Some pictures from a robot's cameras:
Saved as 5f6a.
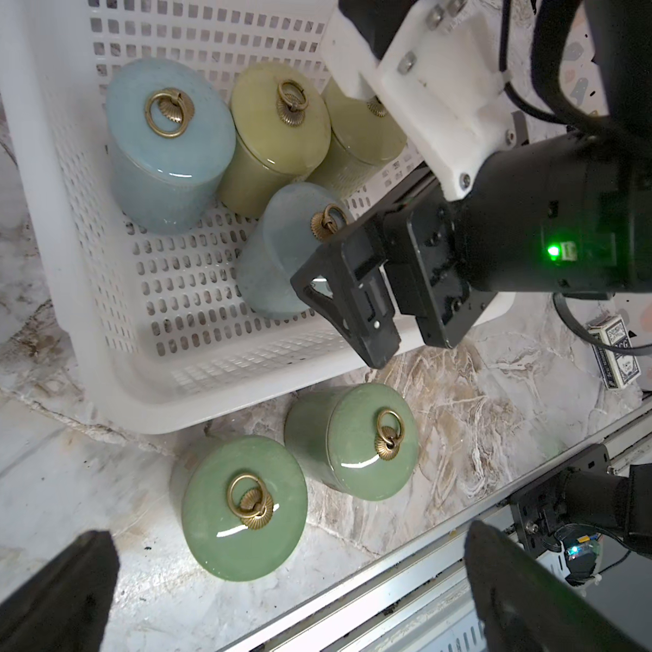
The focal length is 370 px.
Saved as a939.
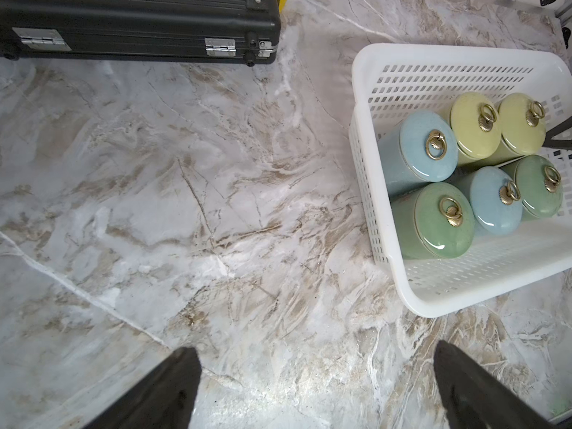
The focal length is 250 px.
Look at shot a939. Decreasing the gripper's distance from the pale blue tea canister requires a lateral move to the right.
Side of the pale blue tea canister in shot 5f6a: left.
